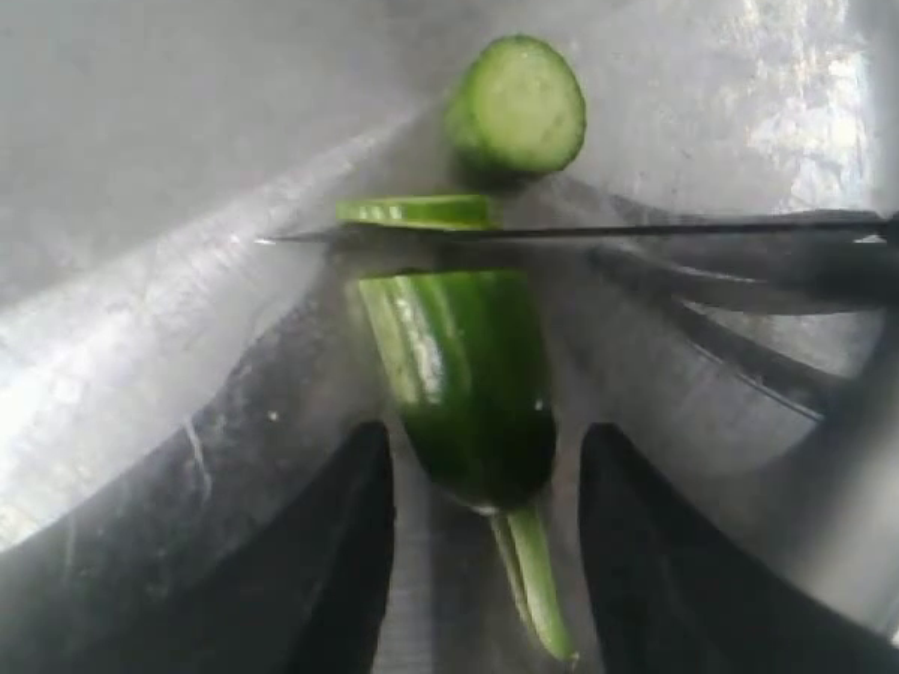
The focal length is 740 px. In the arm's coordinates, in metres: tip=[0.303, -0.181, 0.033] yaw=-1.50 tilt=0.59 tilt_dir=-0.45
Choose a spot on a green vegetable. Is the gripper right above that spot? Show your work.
Green vegetable: pixel (435, 210)
Going straight down, the gripper lands at: (487, 478)
Offset right in the picture: about -0.010 m
Offset up in the picture: about 0.043 m
Picture right, in the arm's axes = (cos(yaw), sin(yaw)) = (cos(-1.50), sin(-1.50)) = (0.071, -0.997)
Picture up, in the arm's axes = (-sin(yaw), cos(yaw)) = (0.997, 0.071)
Move = offset right * picture right + offset up * picture up = -0.010 * (0.071, -0.997) + 0.043 * (0.997, 0.071) = (0.042, 0.013) m
New position = tip + move = (0.303, -0.181) + (0.042, 0.013) = (0.345, -0.168) m
Distance to move = sqrt(0.042^2 + 0.013^2) = 0.044 m
Lined up (within 0.02 m)? 0.044 >= 0.02, so no
